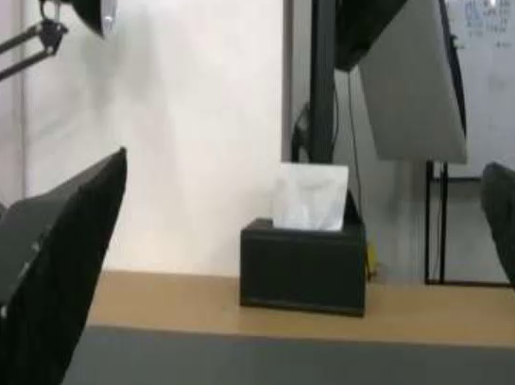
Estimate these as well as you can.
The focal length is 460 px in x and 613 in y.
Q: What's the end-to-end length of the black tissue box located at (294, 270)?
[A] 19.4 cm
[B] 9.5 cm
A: A
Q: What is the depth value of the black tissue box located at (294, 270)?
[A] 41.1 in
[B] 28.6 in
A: B
